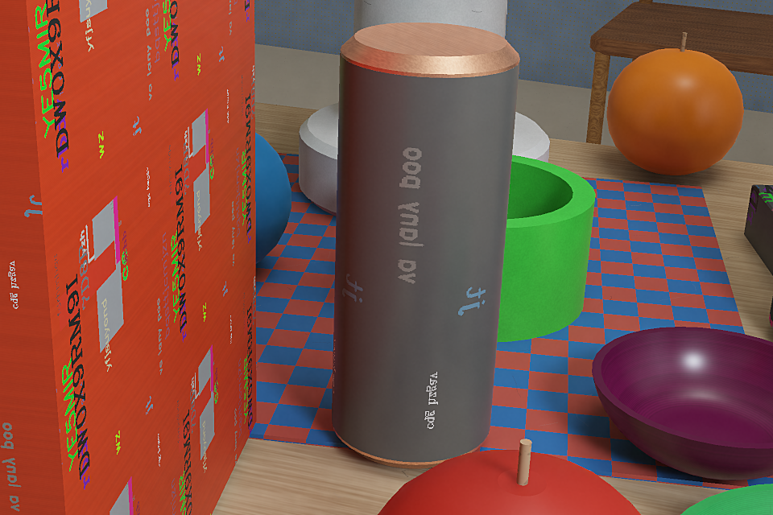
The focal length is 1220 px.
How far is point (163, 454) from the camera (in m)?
0.30
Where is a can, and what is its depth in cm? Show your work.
Pixel: (420, 237)
Opposite edges: (398, 466), (432, 23)
Apparent size = sqrt((432 - 398)^2 + (466 - 23)^2) = 444 px
Physical size ≈ 13.9 cm
Distance from the camera = focal length * physical size / apparent size = 1220 * 13.9 / 444 = 38.2 cm
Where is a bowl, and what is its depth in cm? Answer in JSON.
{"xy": [692, 398], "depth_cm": 42.8}
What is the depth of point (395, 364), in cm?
37.1
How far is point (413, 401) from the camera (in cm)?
37.5
